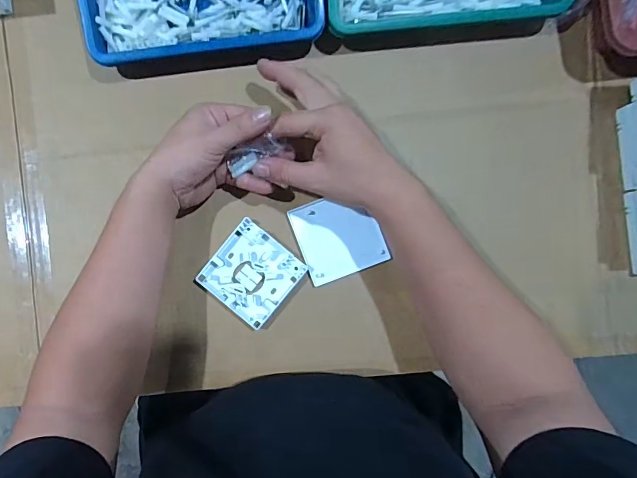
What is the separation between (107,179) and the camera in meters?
0.427

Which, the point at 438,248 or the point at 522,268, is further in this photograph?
the point at 522,268

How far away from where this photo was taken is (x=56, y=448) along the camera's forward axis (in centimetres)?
25.8

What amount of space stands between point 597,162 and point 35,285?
2.019 ft

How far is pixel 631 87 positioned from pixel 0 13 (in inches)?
26.23

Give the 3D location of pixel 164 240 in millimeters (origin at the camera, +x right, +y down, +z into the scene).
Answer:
(-148, 2, 378)

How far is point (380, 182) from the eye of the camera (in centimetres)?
37.1

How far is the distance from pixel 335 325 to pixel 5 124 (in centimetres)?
42.5

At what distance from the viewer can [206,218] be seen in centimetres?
43.7

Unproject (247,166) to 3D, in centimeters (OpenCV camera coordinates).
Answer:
(-7.3, -7.0, 40.9)

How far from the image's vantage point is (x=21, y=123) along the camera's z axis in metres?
0.421

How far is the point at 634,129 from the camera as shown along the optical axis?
0.480 metres

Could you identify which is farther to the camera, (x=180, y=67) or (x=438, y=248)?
(x=180, y=67)

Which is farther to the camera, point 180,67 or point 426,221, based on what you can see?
point 180,67

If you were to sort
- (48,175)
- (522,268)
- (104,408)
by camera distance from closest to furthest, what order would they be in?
1. (104,408)
2. (48,175)
3. (522,268)

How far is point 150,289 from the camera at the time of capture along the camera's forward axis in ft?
1.191

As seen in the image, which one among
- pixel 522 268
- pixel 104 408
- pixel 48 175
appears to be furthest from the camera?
pixel 522 268

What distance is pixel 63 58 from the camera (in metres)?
0.433

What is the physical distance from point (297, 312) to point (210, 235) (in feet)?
0.414

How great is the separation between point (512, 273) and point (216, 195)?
331 mm

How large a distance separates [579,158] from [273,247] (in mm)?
336

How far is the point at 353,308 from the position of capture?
45.3 centimetres

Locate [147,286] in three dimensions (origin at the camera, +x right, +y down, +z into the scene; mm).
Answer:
(-160, 44, 361)
